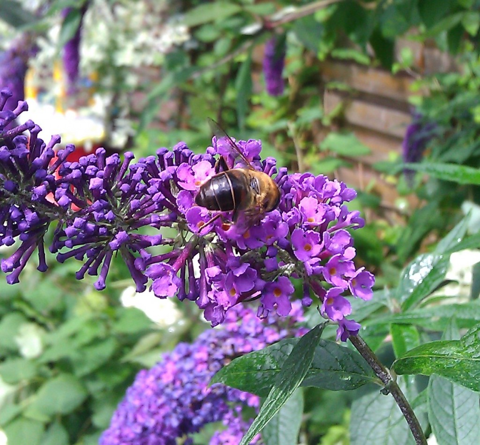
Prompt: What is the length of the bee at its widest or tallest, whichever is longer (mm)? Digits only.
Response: 19

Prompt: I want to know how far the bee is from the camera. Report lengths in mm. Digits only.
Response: 144

